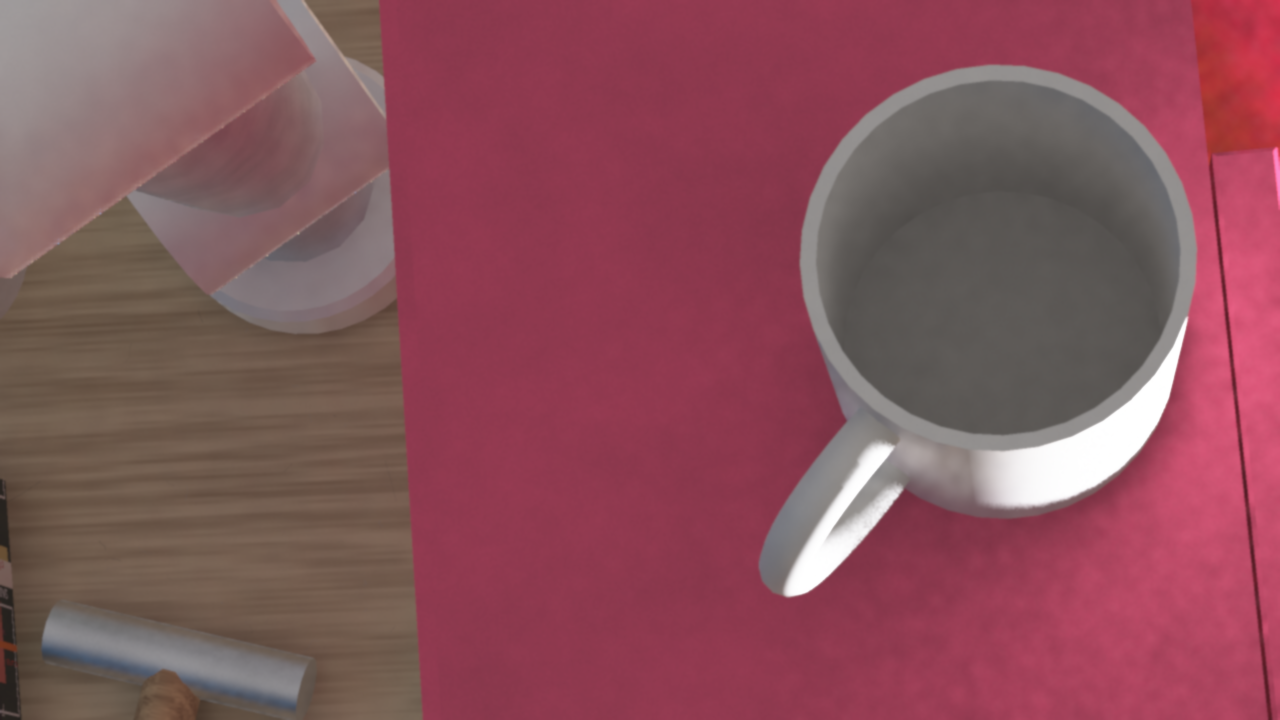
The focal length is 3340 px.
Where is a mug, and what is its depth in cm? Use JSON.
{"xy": [985, 306], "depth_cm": 71.5}
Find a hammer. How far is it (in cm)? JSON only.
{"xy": [178, 664], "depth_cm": 136.1}
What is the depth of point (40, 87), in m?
0.800
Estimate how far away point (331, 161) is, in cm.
126.8
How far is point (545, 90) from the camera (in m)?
0.739
